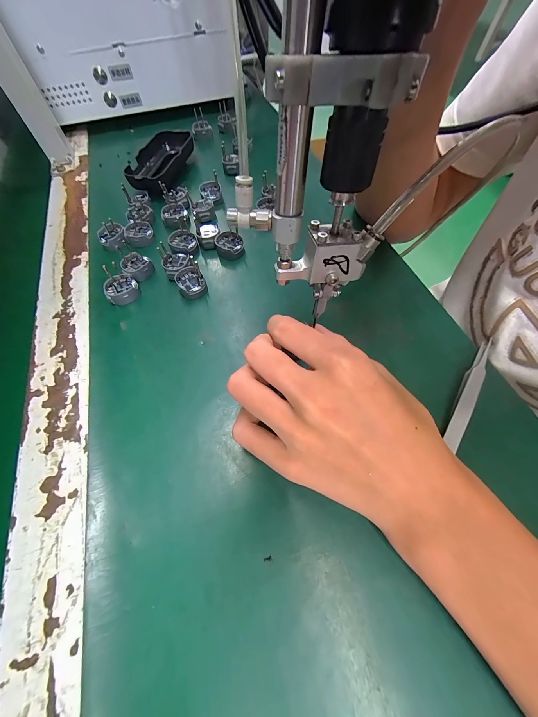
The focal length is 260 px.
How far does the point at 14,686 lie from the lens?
121 mm

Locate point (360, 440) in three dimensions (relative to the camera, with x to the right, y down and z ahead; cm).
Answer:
(4.1, 3.8, 12.2)

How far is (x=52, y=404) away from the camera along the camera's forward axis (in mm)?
189

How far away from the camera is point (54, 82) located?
0.35 meters

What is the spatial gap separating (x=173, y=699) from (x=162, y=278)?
10.97 inches

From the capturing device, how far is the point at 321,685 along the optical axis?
122mm

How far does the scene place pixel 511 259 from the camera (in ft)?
0.75

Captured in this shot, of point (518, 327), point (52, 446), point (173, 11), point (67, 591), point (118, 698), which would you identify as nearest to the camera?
point (118, 698)

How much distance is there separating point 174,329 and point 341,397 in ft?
0.53

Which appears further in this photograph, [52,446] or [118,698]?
[52,446]

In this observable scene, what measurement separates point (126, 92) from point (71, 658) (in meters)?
0.61

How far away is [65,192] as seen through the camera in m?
0.33

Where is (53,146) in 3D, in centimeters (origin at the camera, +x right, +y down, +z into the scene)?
(-30.1, -29.3, 35.0)

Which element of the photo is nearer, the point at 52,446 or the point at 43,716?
the point at 43,716

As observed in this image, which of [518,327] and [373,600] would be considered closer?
[373,600]

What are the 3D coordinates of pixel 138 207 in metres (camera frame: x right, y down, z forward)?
(-0.145, -0.166, 0.282)

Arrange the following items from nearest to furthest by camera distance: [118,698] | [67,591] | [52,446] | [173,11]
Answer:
[118,698]
[67,591]
[52,446]
[173,11]

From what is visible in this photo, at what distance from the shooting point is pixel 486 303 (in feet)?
0.86

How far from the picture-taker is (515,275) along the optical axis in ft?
0.75

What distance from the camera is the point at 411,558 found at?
12.7 cm

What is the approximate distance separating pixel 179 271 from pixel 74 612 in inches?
9.42

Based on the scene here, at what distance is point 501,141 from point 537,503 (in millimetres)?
275

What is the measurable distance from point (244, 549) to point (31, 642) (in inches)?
4.56
